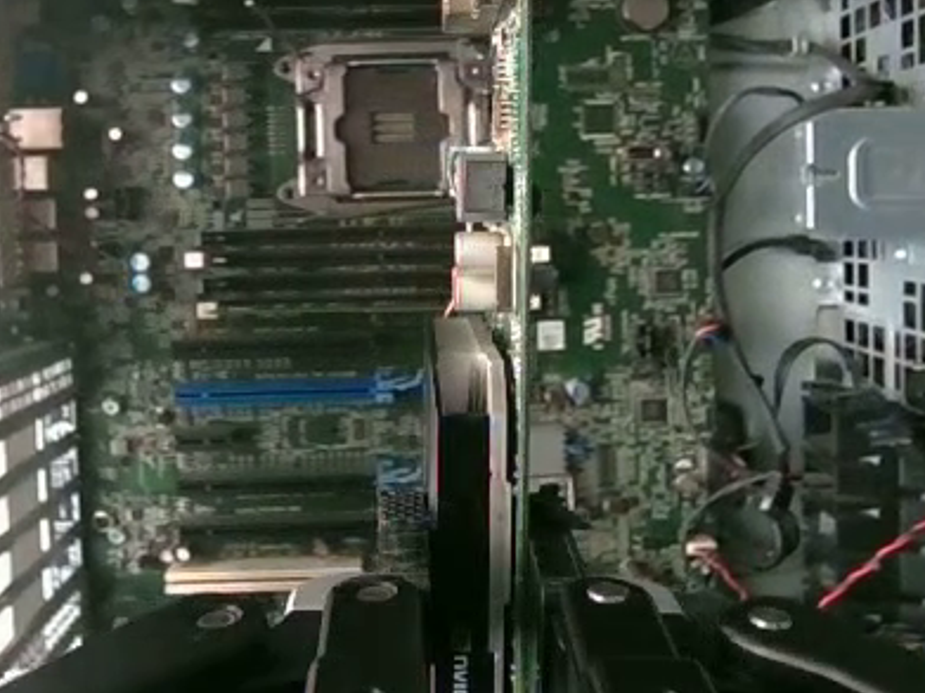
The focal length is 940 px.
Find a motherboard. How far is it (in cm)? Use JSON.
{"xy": [275, 178], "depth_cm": 41.5}
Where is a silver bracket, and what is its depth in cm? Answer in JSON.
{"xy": [890, 173], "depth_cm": 34.0}
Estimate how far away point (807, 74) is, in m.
0.432
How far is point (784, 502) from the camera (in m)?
0.388
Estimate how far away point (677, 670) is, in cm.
8.7
